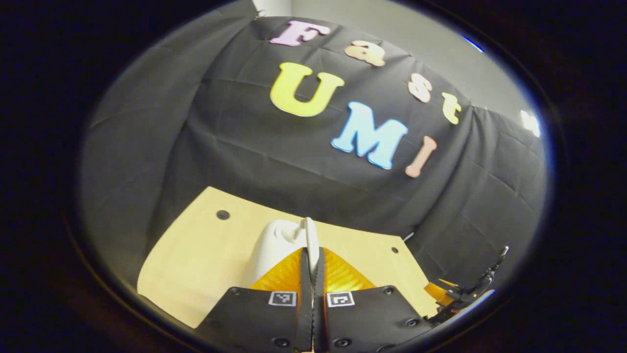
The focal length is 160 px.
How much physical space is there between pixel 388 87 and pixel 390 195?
0.805 m

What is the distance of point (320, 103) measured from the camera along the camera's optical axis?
77.8cm

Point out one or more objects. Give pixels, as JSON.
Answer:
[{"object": "thin white handle", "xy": [310, 235]}]

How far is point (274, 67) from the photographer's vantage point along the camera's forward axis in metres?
0.682

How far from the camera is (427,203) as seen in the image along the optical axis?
0.953 metres

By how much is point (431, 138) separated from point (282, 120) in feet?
3.169

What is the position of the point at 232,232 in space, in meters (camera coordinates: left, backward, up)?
(0.329, -0.545, -0.247)

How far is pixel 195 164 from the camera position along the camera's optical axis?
0.966m

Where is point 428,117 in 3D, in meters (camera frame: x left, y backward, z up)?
(-0.755, -0.746, 0.460)

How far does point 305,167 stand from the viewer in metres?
0.952

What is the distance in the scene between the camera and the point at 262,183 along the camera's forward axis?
39.54 inches

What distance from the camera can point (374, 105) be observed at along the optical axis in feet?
2.502

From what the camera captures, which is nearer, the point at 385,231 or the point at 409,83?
the point at 409,83

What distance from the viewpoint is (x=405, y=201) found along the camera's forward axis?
99.3cm

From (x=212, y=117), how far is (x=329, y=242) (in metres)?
1.130

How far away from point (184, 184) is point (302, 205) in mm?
1062
